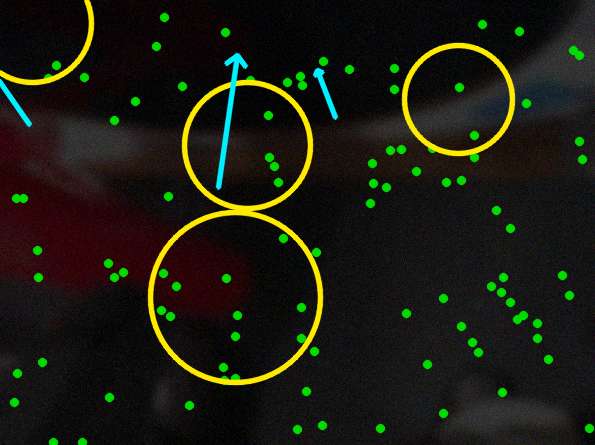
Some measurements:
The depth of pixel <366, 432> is 585 mm.
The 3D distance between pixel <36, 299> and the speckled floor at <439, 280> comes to 416 mm.
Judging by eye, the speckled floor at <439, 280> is 589 mm from the camera.
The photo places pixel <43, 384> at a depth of 66 mm.
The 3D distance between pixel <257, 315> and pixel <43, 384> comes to 564 mm.
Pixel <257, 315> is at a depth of 625 mm.
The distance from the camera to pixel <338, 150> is 683 mm.
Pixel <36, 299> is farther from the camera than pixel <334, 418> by 92 mm.
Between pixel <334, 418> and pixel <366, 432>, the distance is 32 mm.
